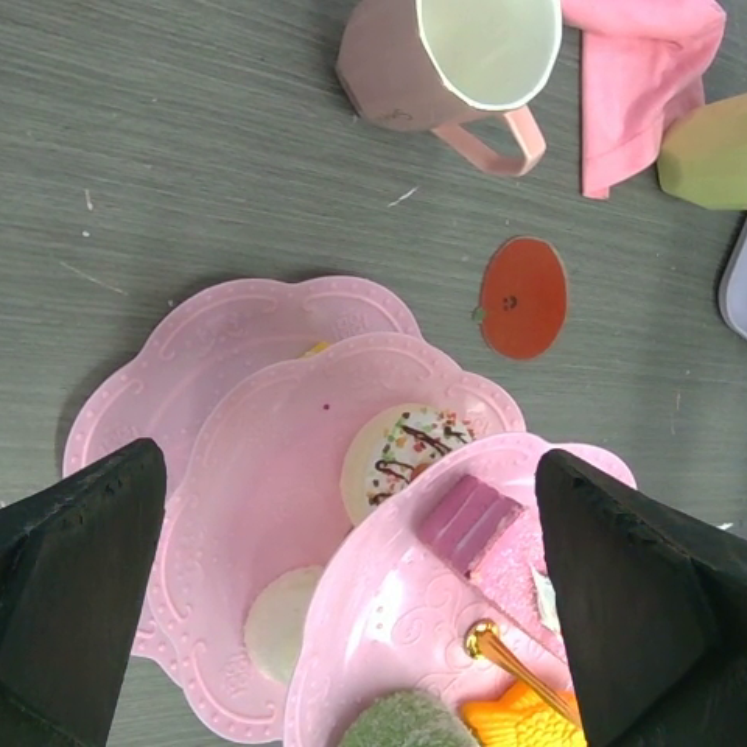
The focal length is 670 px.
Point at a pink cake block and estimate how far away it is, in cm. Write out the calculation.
Position in the image: (475, 512)
Opposite edges: (439, 558), (493, 490)
Apparent size = √((493 - 439)² + (558 - 490)²) = 87 px
Physical size ≈ 2.6 cm
Distance = focal length × physical size / apparent size = 670 × 2.6 / 87 = 20.0 cm
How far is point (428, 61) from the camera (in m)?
0.298
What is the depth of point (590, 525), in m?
0.113
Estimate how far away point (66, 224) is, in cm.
34.5
